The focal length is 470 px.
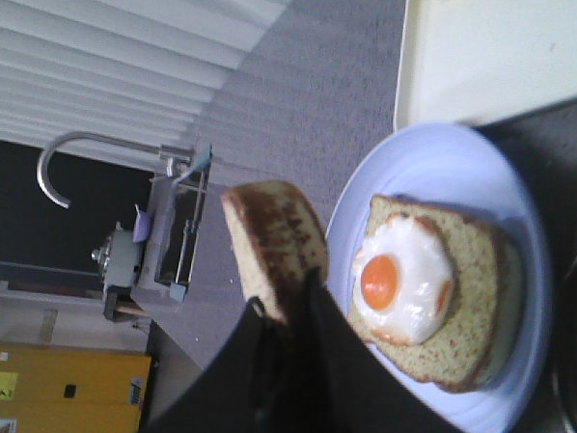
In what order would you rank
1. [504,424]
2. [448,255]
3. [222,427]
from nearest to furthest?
[222,427] → [504,424] → [448,255]

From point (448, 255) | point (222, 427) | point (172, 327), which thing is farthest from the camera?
point (172, 327)

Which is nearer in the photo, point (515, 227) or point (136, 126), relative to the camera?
point (515, 227)

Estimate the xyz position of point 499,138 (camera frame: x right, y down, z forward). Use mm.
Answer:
(131, -49, 297)

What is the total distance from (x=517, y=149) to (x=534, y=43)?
0.07 meters

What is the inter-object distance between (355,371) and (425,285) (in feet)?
0.69

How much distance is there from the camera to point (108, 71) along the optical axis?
105.2 centimetres

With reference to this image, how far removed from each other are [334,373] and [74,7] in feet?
3.02

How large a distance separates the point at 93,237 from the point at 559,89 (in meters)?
2.05

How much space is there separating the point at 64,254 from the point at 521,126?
2.08m

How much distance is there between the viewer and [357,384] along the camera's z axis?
76 millimetres

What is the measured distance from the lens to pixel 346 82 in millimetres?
506

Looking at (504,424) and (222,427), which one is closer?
(222,427)

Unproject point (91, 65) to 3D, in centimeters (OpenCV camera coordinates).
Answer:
(-43.0, -33.1, 102.8)

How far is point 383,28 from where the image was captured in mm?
457

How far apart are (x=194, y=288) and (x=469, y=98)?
723 millimetres

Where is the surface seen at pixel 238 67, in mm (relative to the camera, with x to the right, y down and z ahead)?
(-104, -310, 983)

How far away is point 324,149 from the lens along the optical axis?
522 mm

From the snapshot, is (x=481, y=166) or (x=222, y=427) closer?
(x=222, y=427)

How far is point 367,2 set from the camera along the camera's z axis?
19.76 inches

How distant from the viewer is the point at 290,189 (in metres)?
0.12

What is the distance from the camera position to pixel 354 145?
462 millimetres

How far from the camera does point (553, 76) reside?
26.8 centimetres
